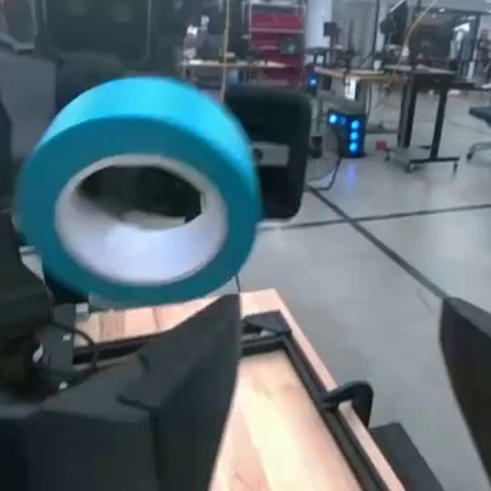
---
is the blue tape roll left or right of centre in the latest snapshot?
left
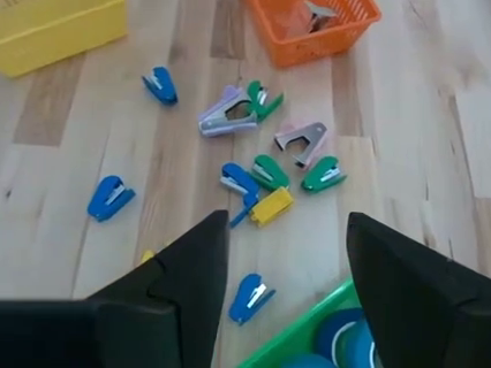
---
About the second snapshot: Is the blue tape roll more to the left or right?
right
